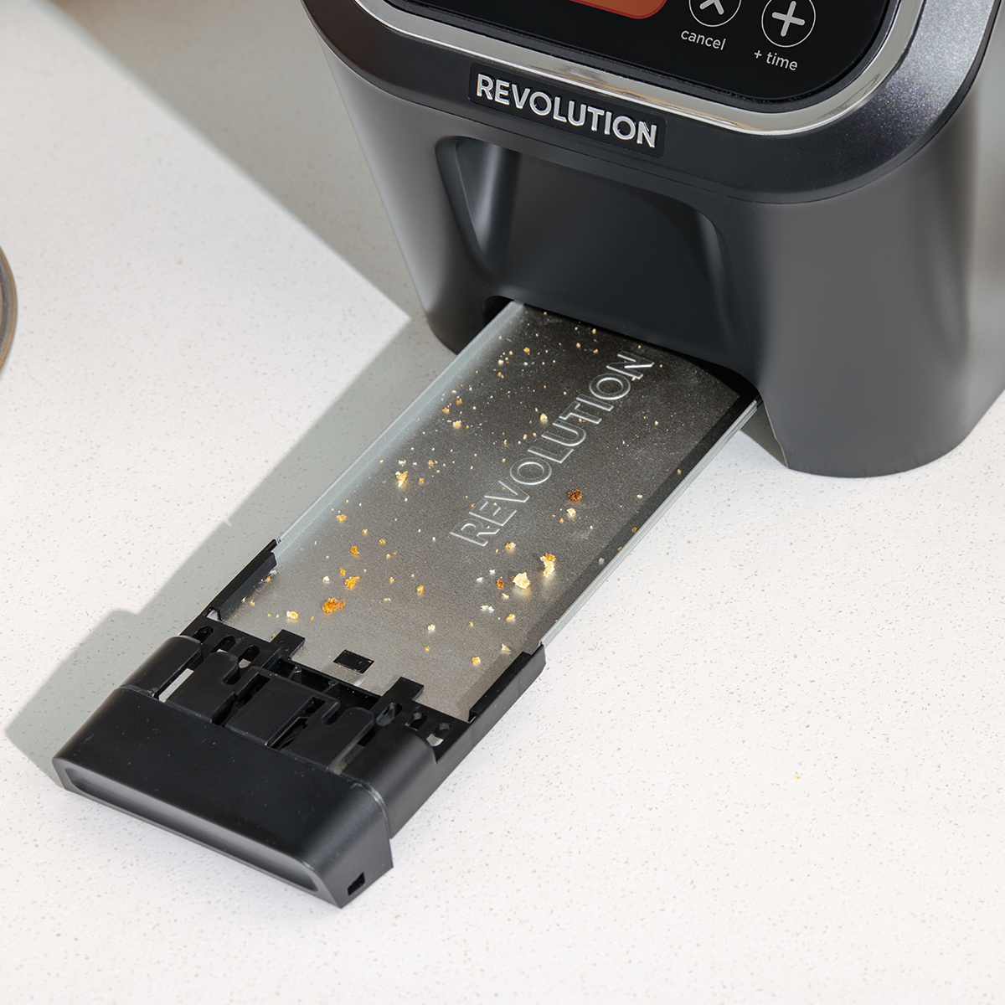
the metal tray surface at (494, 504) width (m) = 0.068
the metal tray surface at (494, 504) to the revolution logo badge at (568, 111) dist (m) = 0.105
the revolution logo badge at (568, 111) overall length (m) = 0.049
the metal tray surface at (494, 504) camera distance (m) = 0.557
